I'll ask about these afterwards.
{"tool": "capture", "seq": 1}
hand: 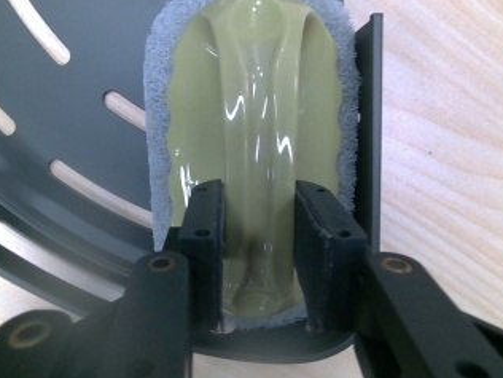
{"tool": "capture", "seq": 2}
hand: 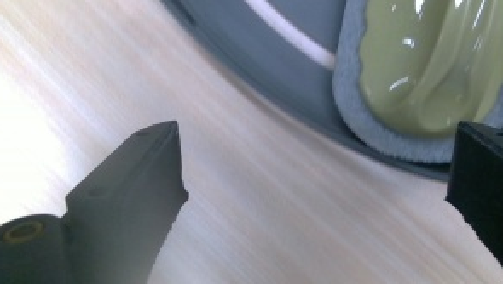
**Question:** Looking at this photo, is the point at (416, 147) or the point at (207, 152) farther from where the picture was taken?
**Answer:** the point at (207, 152)

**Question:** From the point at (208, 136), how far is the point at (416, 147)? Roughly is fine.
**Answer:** I get 4 inches.

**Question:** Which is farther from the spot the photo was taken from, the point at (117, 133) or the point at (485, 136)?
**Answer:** The point at (117, 133) is the farther one.

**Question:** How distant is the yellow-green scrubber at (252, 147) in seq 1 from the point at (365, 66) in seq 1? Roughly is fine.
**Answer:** ~2 inches

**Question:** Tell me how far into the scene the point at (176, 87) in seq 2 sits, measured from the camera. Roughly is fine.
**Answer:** Close to 8 inches.

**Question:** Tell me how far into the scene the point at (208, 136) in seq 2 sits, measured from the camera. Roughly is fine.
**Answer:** 8 inches.

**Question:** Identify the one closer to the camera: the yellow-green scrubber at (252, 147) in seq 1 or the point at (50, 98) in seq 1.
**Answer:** The yellow-green scrubber at (252, 147) in seq 1, it seems.

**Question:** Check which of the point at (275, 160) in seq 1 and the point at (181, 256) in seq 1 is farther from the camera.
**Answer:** The point at (275, 160) in seq 1 is deeper.

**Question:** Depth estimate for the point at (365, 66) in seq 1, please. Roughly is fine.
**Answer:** 4 inches, roughly.

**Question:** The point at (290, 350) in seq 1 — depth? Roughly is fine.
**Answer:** The depth is 5 inches.

